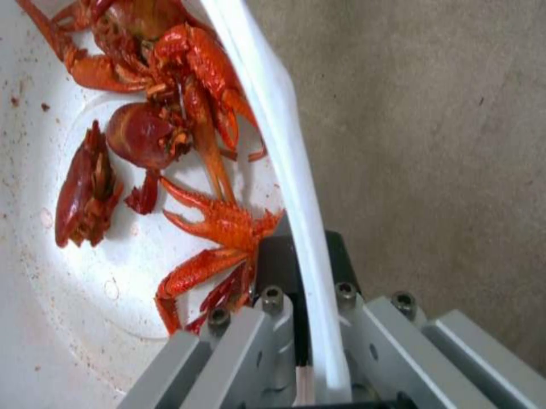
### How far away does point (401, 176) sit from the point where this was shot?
680 mm.

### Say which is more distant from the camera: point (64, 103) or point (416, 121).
Point (416, 121).

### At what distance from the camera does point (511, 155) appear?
580 mm.

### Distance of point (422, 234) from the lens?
694 mm.

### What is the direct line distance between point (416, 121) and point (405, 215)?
174 mm.

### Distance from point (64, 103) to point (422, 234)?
733 mm.

